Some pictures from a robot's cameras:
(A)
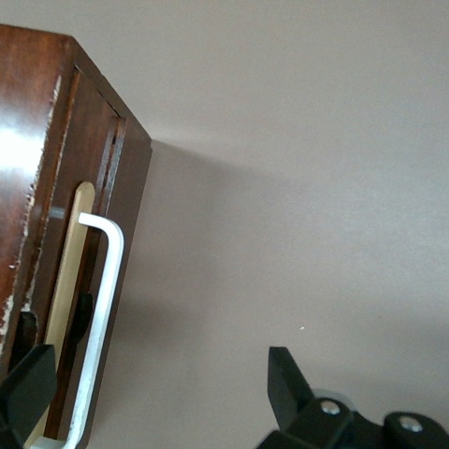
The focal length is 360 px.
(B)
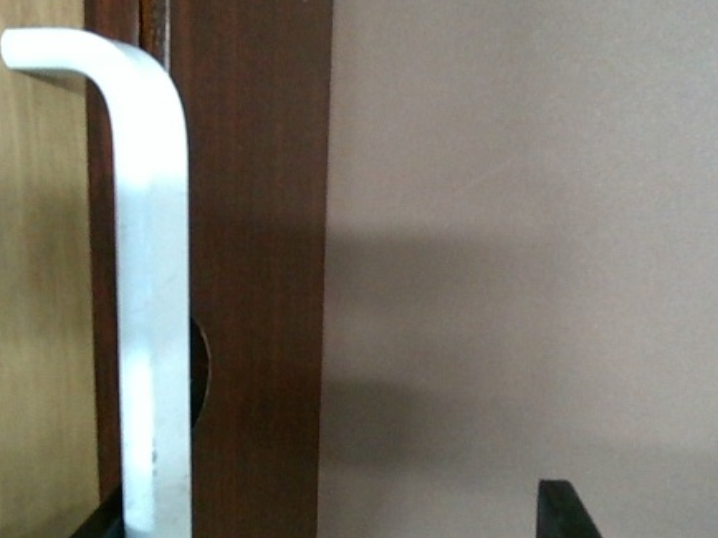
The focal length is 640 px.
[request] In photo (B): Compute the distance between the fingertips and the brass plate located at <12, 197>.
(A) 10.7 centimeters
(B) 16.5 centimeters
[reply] (A) 10.7 centimeters
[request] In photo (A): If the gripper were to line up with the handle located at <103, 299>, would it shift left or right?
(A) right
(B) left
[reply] (B) left
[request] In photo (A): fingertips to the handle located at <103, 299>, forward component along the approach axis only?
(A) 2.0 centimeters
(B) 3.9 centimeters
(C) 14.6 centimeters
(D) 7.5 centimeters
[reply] (D) 7.5 centimeters
